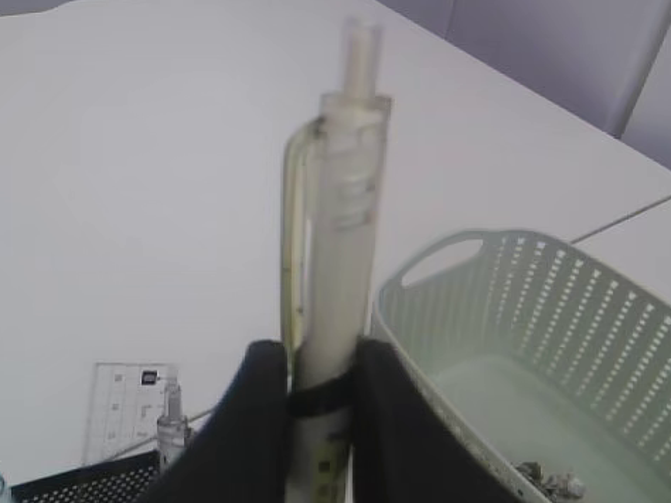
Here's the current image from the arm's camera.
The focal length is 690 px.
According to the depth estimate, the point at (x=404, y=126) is 690 millimeters from the camera.
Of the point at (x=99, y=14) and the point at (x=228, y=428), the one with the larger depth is the point at (x=99, y=14).
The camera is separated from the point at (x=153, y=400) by 254 millimeters.
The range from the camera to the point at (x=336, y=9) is 915 millimeters.
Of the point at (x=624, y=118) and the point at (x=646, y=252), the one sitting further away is the point at (x=624, y=118).
